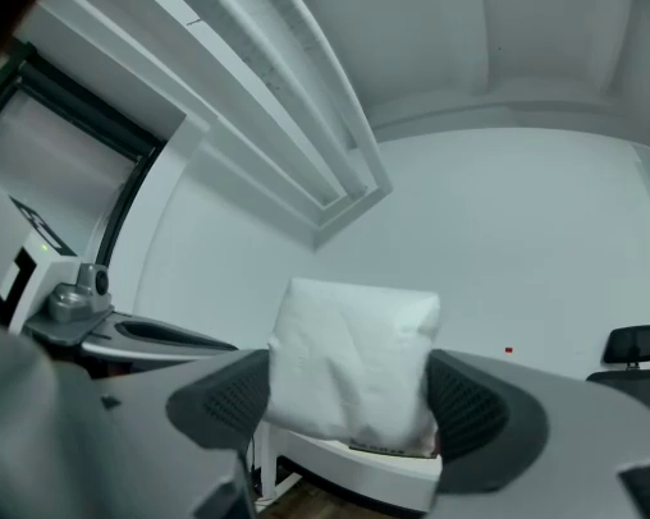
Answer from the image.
How far away does the spot at (445, 120) sit from the point where this was shot? Answer: 127.7 centimetres.
Would you say the spot at (252, 209) is behind the spot at (388, 341), depth-wise, from the camera's view? (yes/no) Answer: Yes.
What's the range from the camera to the spot at (197, 183)? Answer: 72.1 centimetres.
Need depth of the spot at (494, 169) from the camera. Answer: 84.9 centimetres.
How far from the camera would you say the spot at (500, 127) is? Answer: 87.4 centimetres.
Looking at this photo, what's the depth of the spot at (376, 253)? Answer: 112.0 centimetres.
